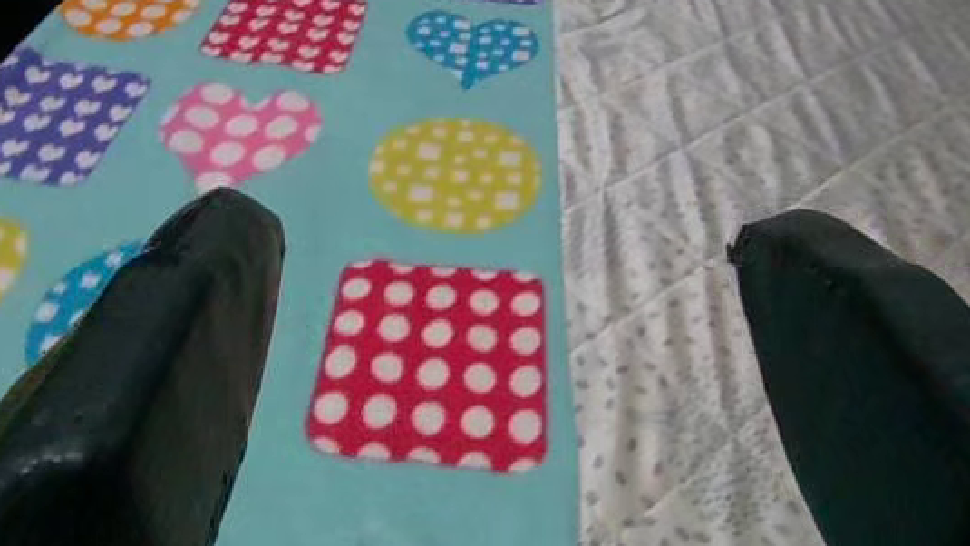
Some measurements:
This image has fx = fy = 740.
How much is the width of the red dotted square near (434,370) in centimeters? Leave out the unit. 13.3
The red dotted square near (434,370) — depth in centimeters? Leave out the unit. 43.9
